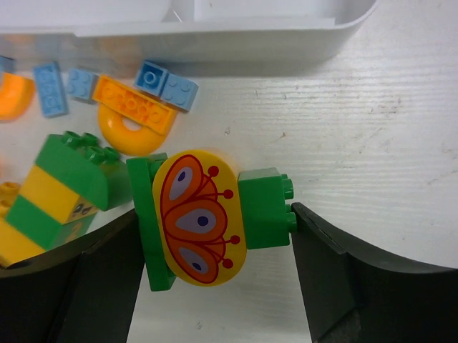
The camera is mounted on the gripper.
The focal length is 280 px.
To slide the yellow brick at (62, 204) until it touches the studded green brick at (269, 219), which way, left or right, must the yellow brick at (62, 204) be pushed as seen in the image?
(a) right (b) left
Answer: a
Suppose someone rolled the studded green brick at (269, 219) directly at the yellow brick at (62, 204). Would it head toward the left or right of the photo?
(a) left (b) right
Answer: a
